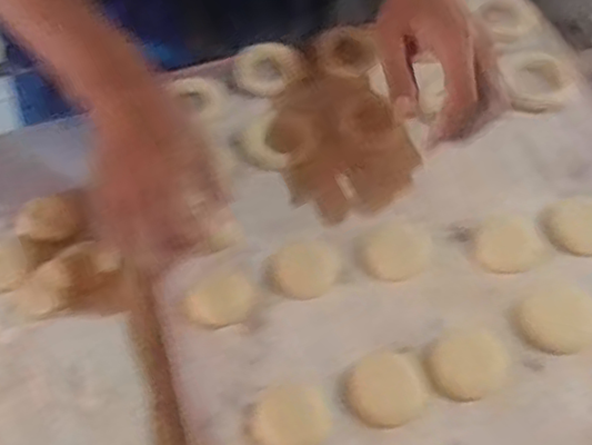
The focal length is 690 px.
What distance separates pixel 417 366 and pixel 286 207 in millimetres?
175

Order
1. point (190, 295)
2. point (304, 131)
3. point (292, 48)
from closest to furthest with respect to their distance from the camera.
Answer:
point (190, 295)
point (304, 131)
point (292, 48)

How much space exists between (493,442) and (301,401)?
0.419 feet

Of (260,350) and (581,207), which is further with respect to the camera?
(581,207)

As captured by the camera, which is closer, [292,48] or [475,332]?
[475,332]

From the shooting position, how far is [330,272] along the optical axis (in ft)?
1.75

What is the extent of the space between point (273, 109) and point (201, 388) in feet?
0.85

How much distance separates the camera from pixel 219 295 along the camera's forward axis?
0.52 meters

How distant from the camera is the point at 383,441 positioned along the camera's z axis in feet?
1.49

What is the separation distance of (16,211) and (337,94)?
31.0 centimetres

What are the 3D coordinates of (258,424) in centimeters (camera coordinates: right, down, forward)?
(-2.6, 13.6, 46.5)

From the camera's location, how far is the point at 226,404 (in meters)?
0.48

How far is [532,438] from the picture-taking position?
459mm

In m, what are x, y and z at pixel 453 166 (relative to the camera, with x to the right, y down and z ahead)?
(0.133, -0.047, 0.592)

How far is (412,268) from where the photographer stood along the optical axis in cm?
53.0

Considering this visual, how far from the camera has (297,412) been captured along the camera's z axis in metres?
0.47

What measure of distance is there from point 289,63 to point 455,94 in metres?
0.21

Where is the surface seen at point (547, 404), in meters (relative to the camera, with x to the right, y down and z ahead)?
(0.168, 0.122, 0.472)

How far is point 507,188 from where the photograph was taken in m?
0.58

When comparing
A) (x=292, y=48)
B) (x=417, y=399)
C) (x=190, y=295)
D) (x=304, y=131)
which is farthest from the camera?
(x=292, y=48)

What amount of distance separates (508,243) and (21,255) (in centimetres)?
40.5

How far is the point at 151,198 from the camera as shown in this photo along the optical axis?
0.50 meters

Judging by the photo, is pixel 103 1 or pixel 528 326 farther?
pixel 103 1
